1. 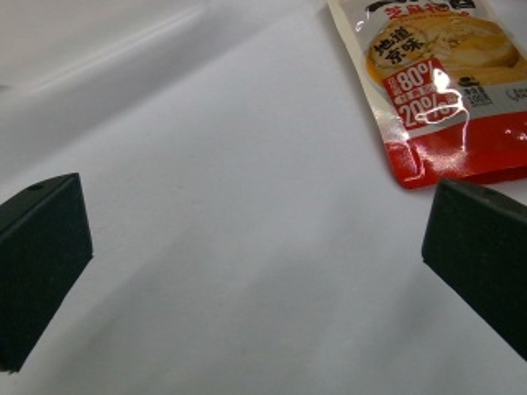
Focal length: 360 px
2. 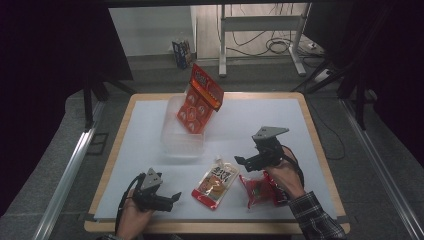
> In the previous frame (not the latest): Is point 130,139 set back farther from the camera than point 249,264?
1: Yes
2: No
1
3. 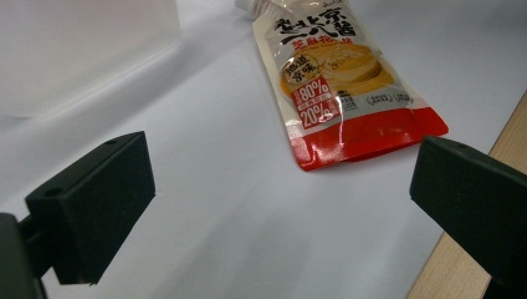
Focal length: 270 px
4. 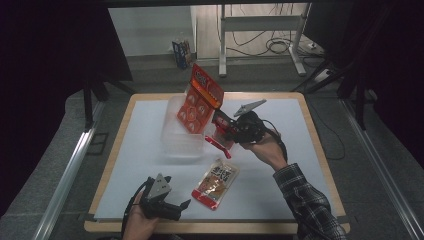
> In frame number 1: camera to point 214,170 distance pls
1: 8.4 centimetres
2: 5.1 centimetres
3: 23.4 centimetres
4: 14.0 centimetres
4
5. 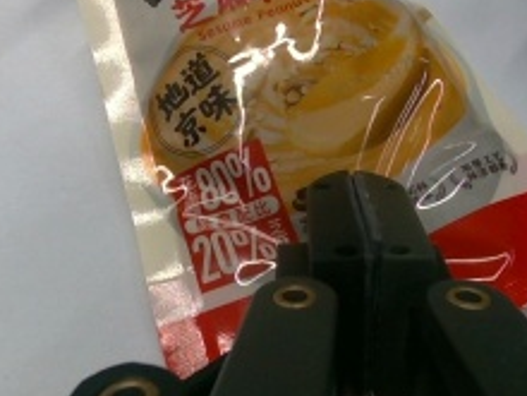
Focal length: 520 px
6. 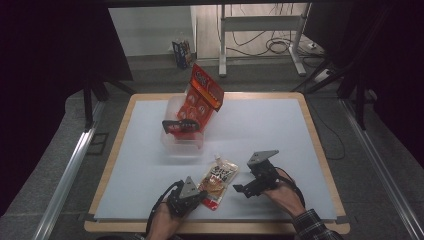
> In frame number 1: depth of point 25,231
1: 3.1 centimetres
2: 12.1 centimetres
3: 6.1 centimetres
3
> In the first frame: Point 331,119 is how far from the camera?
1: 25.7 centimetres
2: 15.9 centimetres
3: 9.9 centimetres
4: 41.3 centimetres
2
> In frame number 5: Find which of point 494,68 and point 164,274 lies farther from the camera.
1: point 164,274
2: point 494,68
2
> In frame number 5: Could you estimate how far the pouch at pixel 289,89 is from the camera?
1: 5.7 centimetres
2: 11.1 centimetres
2
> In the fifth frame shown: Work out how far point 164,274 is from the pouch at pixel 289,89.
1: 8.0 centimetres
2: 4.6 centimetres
2
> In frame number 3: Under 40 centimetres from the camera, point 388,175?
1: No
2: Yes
2
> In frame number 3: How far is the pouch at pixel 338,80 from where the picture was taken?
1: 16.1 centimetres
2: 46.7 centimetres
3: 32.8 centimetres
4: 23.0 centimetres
1
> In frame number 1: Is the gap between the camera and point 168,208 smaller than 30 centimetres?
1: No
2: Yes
2
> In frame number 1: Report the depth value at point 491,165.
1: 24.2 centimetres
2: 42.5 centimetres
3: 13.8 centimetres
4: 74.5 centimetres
3
